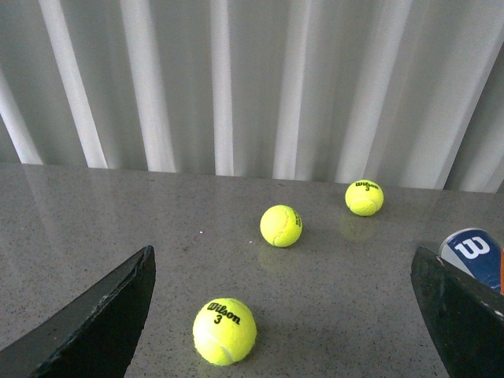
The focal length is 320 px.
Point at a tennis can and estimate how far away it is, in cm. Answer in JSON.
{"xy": [472, 253], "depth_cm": 35.9}
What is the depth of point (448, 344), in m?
0.083
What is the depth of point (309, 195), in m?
0.659
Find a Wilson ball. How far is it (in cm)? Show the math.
Pixel: (224, 331)
Endpoints: (192, 331), (257, 331)
Size in the image = 257 - 192 = 65 px
True size: about 6.8 cm
Distance from the camera = focal length * true size / size in the image = 320 * 6.8 / 65 = 33.5 cm
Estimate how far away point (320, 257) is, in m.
0.495
